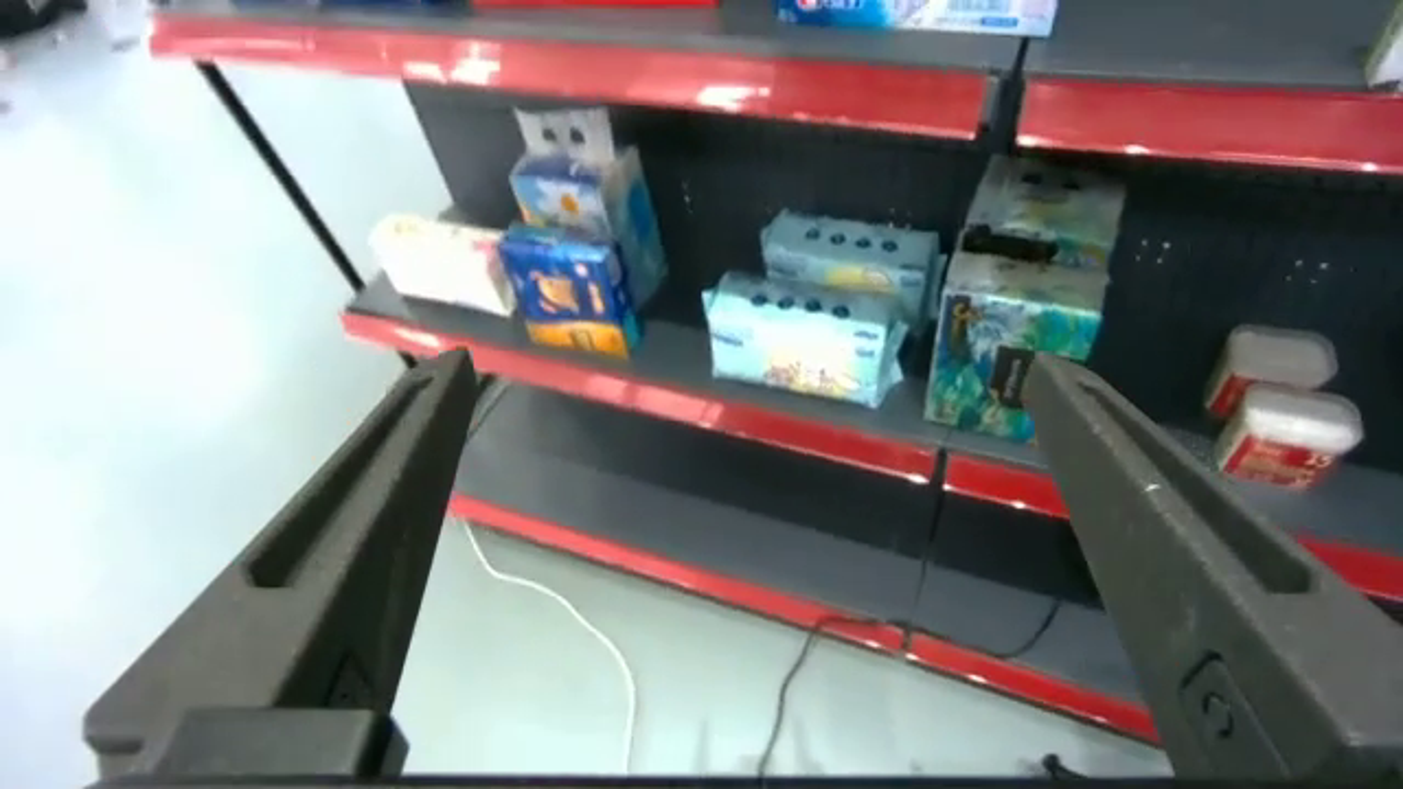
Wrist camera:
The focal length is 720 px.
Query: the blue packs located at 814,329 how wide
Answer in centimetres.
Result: Probably around 10 cm.
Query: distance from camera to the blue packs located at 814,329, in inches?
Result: Close to 30 in.
